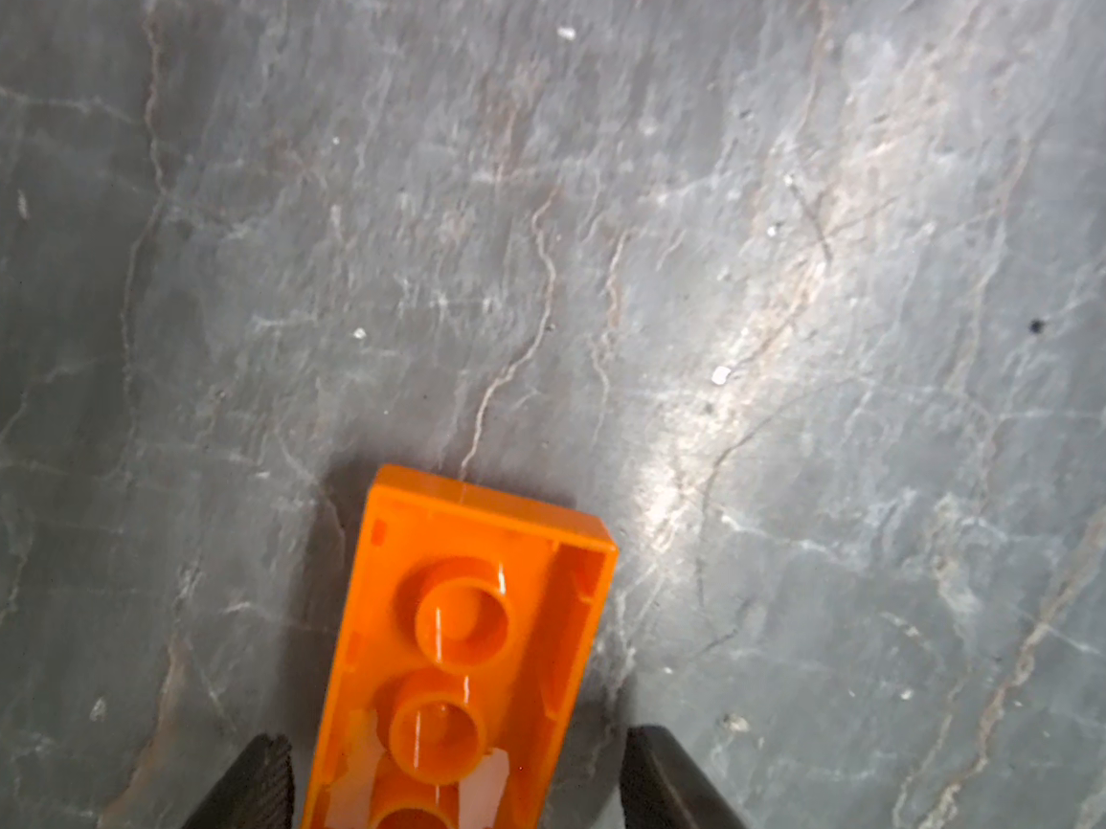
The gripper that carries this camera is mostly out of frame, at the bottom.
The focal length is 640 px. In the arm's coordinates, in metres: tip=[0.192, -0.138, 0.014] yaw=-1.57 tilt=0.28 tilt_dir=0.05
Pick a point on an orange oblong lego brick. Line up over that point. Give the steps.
Orange oblong lego brick: pixel (450, 710)
Spot straight below the gripper: (459, 776)
Offset right in the picture: about -0.001 m
Offset up in the picture: about 0.014 m
Picture right, in the arm's axes = (cos(yaw), sin(yaw)) = (cos(-1.57), sin(-1.57)) = (0.001, -1.000)
Picture up, in the arm's axes = (-sin(yaw), cos(yaw)) = (1.000, 0.001)
Move = offset right * picture right + offset up * picture up = -0.001 * (0.001, -1.000) + 0.014 * (1.000, 0.001) = (0.014, 0.001) m
Target = tip + move = (0.192, -0.138) + (0.014, 0.001) = (0.206, -0.137) m
Distance to move = sqrt(0.014^2 + 0.001^2) = 0.014 m
Lined up already (within 0.02 m)? 0.014 < 0.02, so yes
